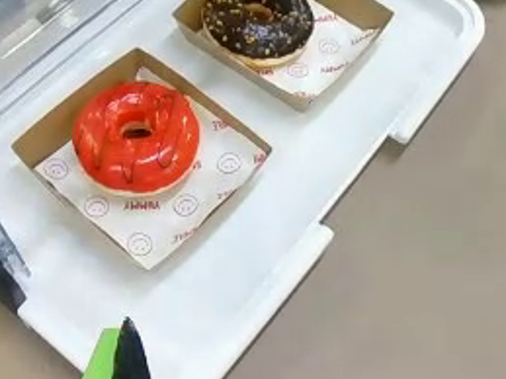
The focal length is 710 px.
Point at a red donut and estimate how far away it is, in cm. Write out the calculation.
Pixel: (133, 139)
Opposite edges: (75, 131), (198, 143)
Size in pixels = √((198 − 75)² + (143 − 131)²) = 124 px
Actual size ≈ 8.9 cm
Distance from the camera = focal length × actual size ÷ size in pixels = 710 × 8.9 ÷ 124 = 51.0 cm
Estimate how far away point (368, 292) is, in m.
0.491
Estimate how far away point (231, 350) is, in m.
0.431
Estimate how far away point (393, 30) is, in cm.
62.0
